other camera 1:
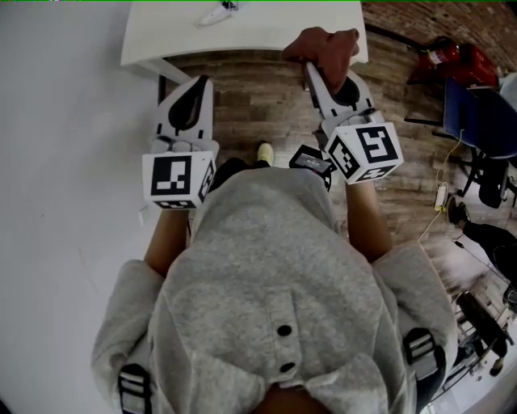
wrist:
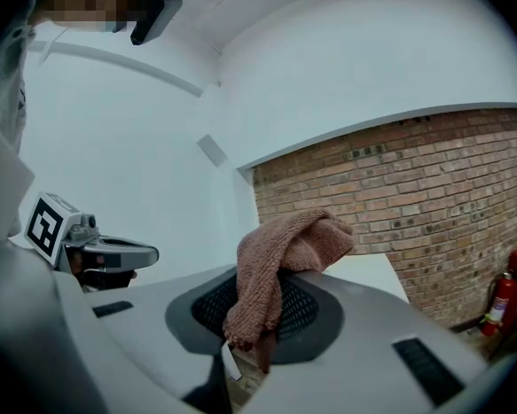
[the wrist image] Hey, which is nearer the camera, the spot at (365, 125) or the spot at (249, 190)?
The spot at (365, 125).
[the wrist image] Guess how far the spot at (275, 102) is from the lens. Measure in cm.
73.5 cm.
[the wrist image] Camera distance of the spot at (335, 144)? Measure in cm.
69.7 cm.
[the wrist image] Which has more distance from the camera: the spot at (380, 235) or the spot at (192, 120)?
The spot at (192, 120).
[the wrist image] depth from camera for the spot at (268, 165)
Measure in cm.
97.1 cm.
